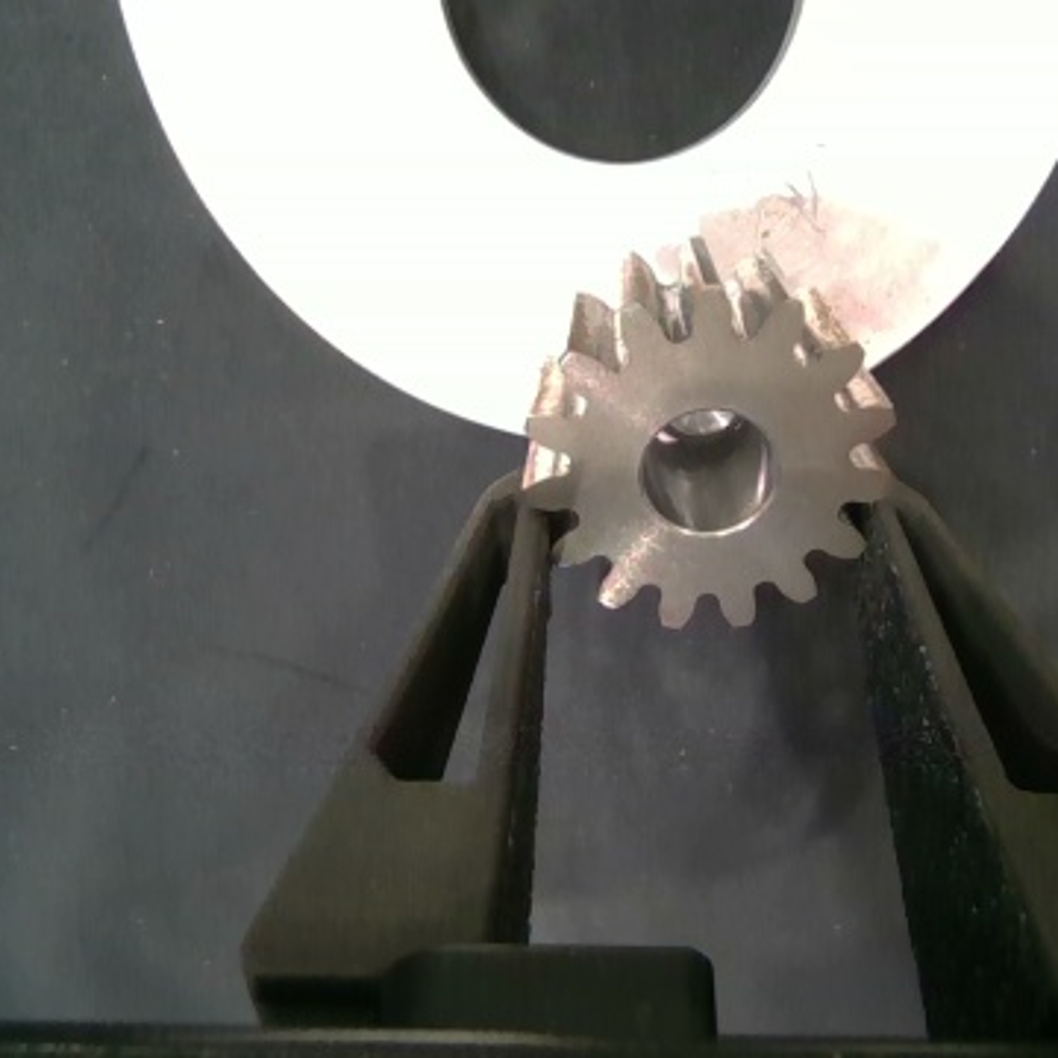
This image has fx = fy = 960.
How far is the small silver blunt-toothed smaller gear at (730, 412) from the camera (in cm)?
11.5
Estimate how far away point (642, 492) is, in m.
0.11
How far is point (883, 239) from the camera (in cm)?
14.9
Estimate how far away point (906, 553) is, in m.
0.10
